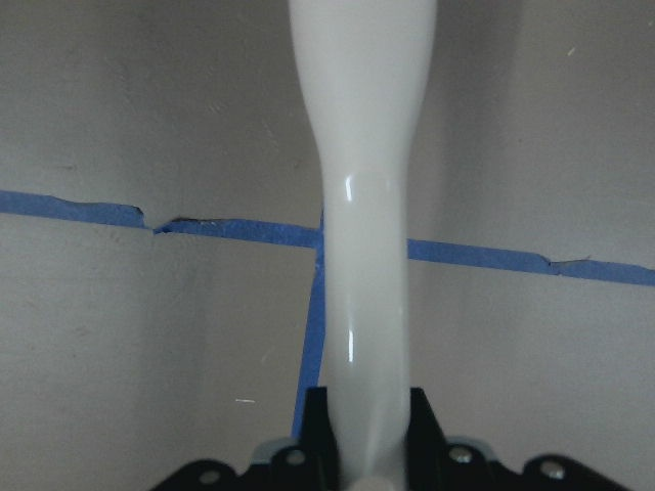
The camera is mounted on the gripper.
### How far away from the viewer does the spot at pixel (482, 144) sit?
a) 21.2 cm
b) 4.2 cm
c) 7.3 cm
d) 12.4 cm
a

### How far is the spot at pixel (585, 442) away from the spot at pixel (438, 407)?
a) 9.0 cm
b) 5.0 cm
a

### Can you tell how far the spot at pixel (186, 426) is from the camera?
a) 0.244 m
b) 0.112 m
a

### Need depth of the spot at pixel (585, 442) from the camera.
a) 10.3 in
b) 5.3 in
a

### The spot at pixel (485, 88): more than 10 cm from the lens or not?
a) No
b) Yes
b

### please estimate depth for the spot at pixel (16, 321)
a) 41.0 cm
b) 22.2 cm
b

